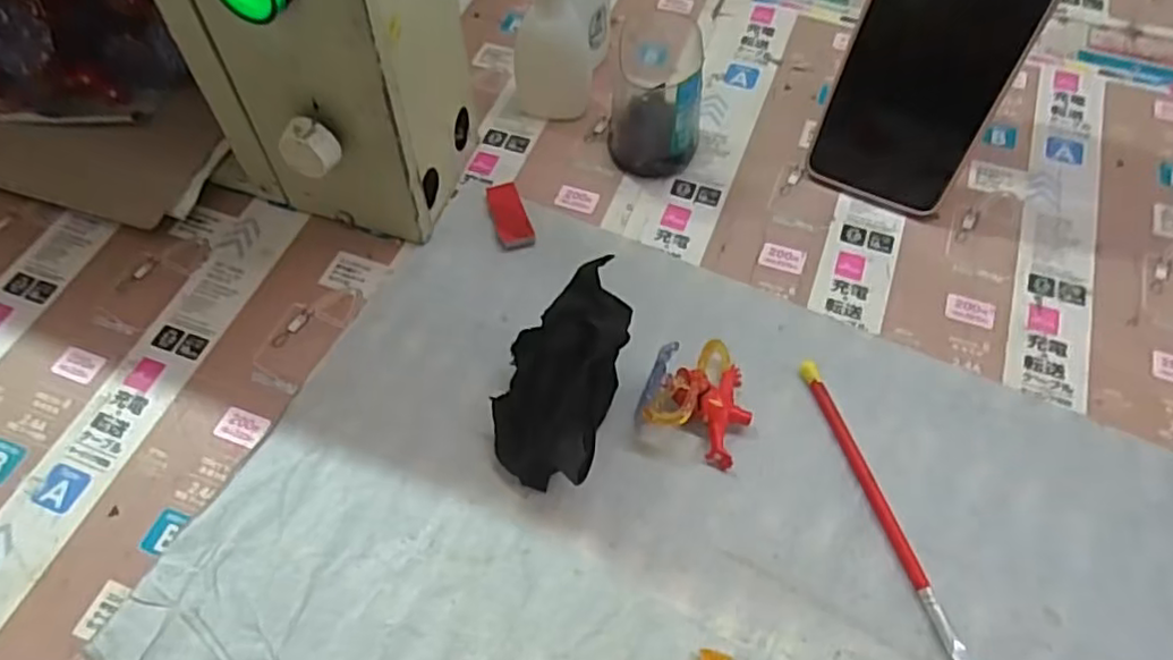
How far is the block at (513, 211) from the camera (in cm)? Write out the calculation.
Edge pixels: (497, 184), (519, 248)
Physical size: about 3.7 cm
Size in pixels = sqrt((519 - 497)^2 + (248 - 184)^2) = 68 px
Focal length: about 720 px
Distance = focal length * physical size / size in pixels = 720 * 3.7 / 68 = 39.2 cm
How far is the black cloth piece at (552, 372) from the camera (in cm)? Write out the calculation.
Edge pixels: (606, 254), (528, 487)
Physical size: about 10.7 cm
Size in pixels = sqrt((606 - 528)^2 + (487 - 254)^2) = 246 px
Distance = focal length * physical size / size in pixels = 720 * 10.7 / 246 = 31.3 cm
